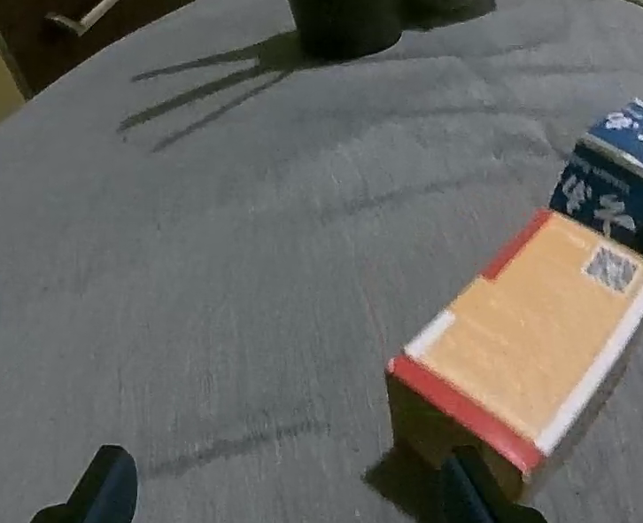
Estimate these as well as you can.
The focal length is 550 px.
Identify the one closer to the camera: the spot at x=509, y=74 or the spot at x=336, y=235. the spot at x=336, y=235
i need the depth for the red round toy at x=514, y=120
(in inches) There isn't a red round toy in this view.
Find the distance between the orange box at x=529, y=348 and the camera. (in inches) 5.2 in
